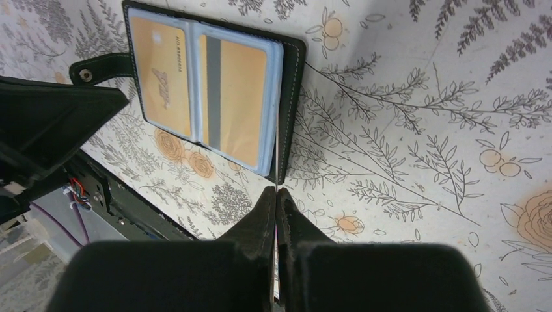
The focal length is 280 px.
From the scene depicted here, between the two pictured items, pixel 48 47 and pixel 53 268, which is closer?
pixel 48 47

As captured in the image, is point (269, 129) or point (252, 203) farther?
point (252, 203)

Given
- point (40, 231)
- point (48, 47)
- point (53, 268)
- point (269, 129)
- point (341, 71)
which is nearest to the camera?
point (341, 71)

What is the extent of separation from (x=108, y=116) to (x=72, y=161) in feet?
0.752

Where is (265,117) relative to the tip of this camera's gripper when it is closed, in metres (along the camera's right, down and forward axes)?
(-0.008, -0.046, 0.038)

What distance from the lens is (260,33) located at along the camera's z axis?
0.170m

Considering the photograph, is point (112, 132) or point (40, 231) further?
point (40, 231)

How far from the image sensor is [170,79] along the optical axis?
218mm

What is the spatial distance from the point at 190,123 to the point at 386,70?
15.3 centimetres

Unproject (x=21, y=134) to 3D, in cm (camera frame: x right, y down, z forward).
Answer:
(-18.1, -1.8, 19.6)

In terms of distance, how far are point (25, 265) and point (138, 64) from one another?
94.35 inches

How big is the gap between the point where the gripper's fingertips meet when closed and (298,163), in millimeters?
60

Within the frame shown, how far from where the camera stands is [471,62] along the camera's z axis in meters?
0.127

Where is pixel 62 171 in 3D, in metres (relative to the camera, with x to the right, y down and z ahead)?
(-0.314, 0.018, 0.406)

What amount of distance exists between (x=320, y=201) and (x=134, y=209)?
28.9 centimetres

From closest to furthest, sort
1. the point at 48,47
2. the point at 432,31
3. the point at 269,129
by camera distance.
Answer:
1. the point at 432,31
2. the point at 269,129
3. the point at 48,47

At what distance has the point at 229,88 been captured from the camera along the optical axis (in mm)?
193

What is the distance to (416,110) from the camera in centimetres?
14.9

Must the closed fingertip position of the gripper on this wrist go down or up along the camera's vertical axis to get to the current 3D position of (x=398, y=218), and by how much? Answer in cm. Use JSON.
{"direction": "down", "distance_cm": 2.0}

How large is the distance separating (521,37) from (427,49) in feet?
0.114

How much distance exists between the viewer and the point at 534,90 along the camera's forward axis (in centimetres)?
12.1

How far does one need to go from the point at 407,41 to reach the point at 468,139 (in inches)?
2.32

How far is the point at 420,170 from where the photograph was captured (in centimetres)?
16.3

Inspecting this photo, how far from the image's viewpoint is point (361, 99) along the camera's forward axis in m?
0.161

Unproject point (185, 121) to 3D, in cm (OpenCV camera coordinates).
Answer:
(-7.7, -3.1, 23.2)

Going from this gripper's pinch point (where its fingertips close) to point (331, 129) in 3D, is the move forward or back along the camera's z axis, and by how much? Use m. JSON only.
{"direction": "forward", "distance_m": 0.029}

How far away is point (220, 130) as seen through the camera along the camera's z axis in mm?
215
